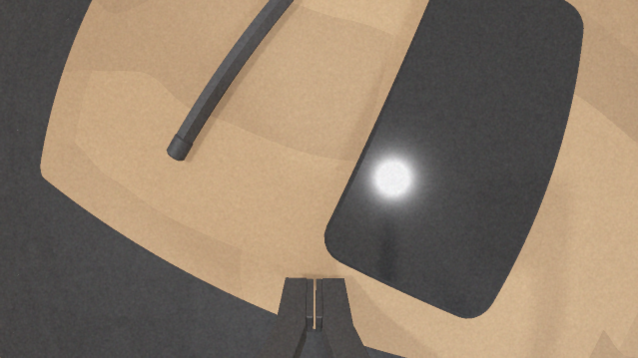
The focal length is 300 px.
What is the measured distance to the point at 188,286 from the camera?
133 mm

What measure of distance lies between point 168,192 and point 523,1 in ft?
0.623

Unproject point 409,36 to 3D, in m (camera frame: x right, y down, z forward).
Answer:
(0.039, -0.061, 0.114)

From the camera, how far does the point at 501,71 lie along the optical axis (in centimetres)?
9.8

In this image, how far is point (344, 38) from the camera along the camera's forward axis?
0.393ft

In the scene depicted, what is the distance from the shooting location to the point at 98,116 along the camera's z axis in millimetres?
150

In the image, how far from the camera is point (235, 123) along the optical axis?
129 mm

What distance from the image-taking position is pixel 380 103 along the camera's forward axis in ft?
0.381

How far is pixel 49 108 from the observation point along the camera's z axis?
166mm

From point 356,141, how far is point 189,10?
118 millimetres

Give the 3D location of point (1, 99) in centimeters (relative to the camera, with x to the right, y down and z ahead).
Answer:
(-36.6, -9.2, 19.9)

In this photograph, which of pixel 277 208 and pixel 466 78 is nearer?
pixel 466 78

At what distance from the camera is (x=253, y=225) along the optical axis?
0.412ft

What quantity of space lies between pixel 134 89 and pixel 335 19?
116 mm

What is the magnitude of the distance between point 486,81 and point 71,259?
0.261 meters

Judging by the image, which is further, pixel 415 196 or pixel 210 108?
pixel 210 108

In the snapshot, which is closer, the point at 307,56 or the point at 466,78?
the point at 466,78
